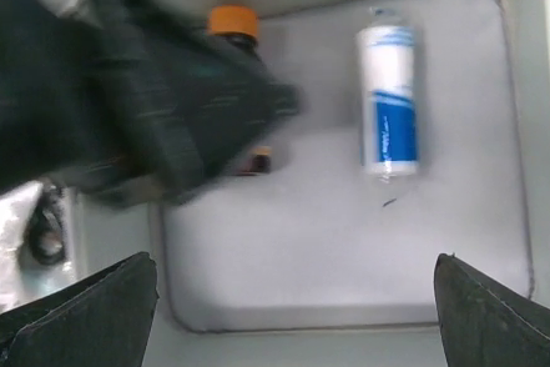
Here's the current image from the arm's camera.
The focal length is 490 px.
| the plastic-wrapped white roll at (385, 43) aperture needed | 30 millimetres |
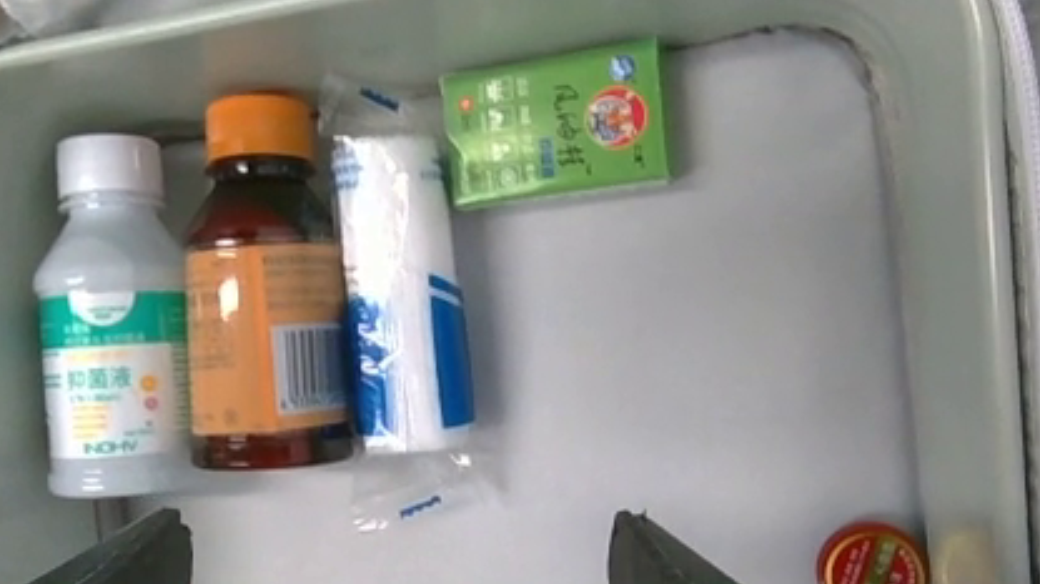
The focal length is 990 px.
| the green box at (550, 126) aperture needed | 34 millimetres |
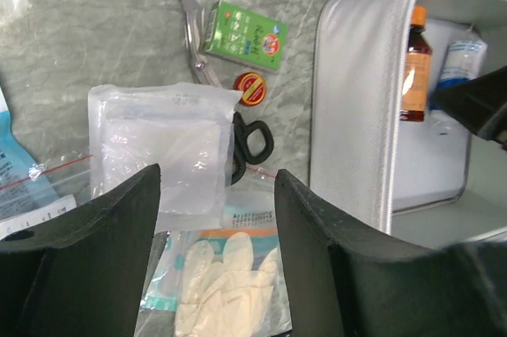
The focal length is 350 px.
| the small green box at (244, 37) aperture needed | 36 millimetres |
